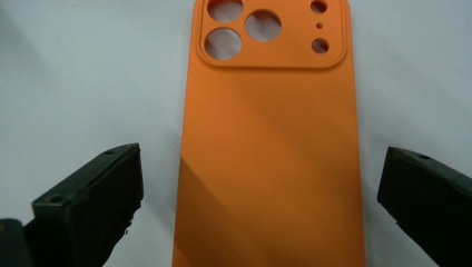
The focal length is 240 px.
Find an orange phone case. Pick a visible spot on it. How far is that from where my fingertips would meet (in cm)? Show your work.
Where the fingertips would meet: pixel (255, 147), depth: about 11.2 cm
Orange phone case: pixel (269, 155), depth: about 9.9 cm
Forward = object depth - fingertip depth = 9.9 - 11.2 = -1.3 cm
Right of the fingertips: about 0.5 cm
Down from the fingertips: about 0.2 cm
Total distance = sqrt(forward^2 + right^2 + down^2) = sqrt((-1.3)^2 + 0.5^2 + 0.2^2) = 1.4 cm
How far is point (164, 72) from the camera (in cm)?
12.3
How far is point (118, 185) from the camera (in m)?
0.070
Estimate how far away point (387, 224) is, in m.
0.103
